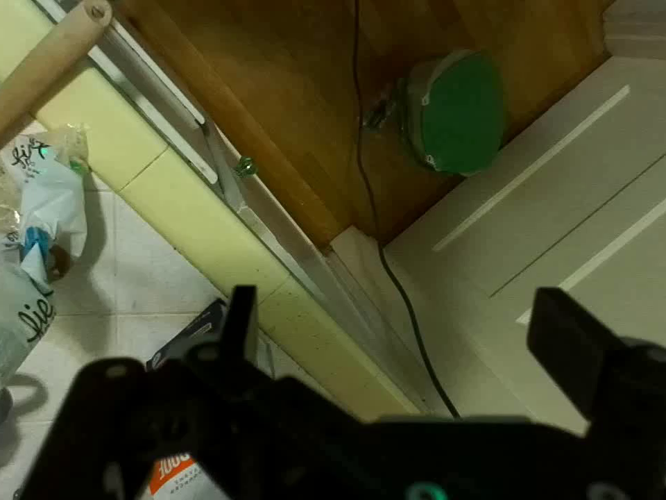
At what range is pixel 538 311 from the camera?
0.161 meters

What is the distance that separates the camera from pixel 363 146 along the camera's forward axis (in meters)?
1.435

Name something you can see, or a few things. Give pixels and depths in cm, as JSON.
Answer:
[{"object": "crumpled plastic bag", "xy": [54, 201], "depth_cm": 31.9}]

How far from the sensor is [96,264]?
40.5cm

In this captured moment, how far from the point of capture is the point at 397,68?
1.363m

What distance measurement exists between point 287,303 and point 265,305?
0.068 ft

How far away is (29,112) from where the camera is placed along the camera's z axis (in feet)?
1.115

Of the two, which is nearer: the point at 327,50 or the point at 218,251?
the point at 218,251

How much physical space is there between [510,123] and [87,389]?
5.293 feet

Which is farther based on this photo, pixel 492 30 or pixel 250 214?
pixel 492 30

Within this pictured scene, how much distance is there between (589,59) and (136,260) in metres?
1.552

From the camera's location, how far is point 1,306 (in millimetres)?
251

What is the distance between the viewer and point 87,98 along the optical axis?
349mm

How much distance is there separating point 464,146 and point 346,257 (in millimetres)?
439

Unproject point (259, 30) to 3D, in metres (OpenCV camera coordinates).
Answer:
(-0.178, -0.525, 1.212)

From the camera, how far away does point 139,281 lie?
422mm

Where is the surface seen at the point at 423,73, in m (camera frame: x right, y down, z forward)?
(0.220, -0.435, 1.275)

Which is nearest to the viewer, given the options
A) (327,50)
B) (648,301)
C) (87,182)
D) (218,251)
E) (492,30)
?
(87,182)
